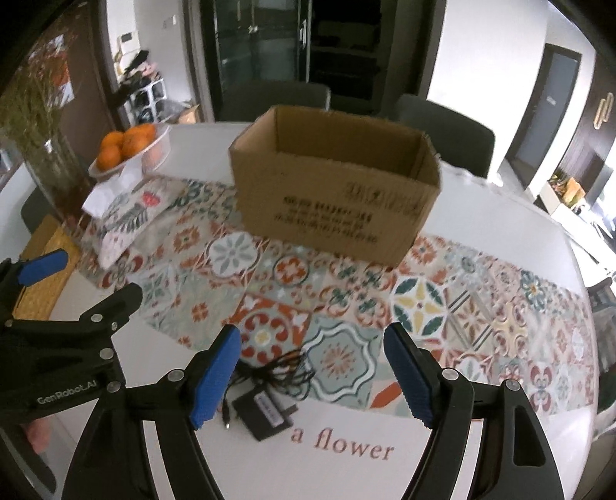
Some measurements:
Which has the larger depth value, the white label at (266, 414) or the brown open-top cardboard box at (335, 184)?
brown open-top cardboard box

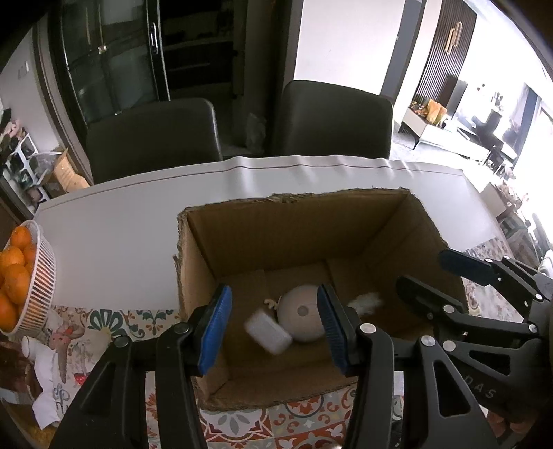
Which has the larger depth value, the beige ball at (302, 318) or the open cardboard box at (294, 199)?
beige ball

